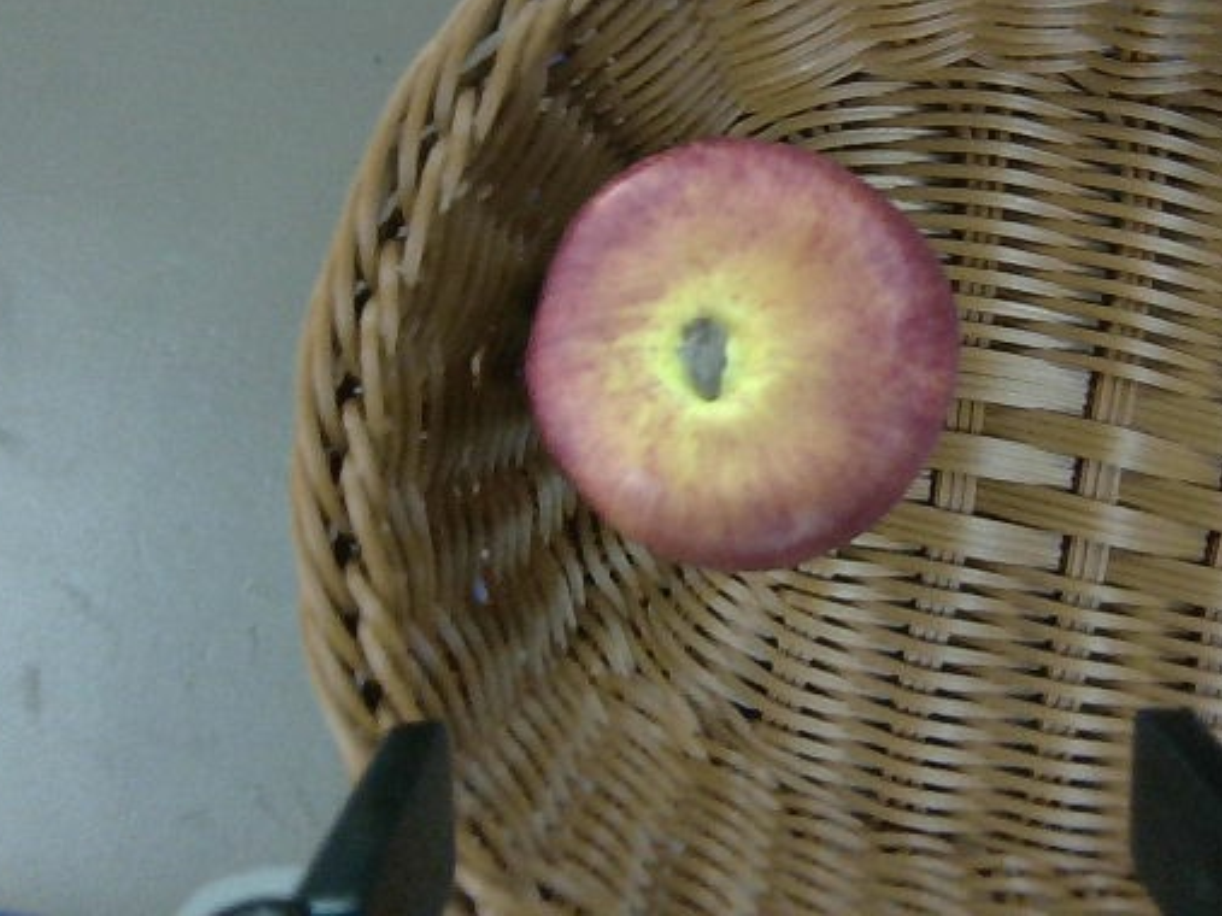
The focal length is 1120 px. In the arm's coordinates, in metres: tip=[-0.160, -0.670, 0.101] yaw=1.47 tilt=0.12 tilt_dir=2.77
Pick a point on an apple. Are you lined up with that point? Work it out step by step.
Apple: at (741, 355)
Where the gripper would land: (751, 620)
Gap right in the image ≈ -0.005 m
Gap up in the image ≈ 0.056 m
Image right, in the arm's axes = (cos(yaw), sin(yaw)) = (cos(1.47), sin(1.47)) = (0.101, 0.995)
Image up, in the arm's axes = (-sin(yaw), cos(yaw)) = (-0.995, 0.101)
Move = gap right × image right + gap up × image up = -0.005 × (0.101, 0.995) + 0.056 × (-0.995, 0.101) = (-0.056, 0.001) m
Target = tip + move = (-0.160, -0.670) + (-0.056, 0.001) = (-0.216, -0.669) m
Length of the move = √((-0.056)² + 0.001²) = 0.056 m
Lined up (within 0.02 m)? 0.056 ≥ 0.02, so no
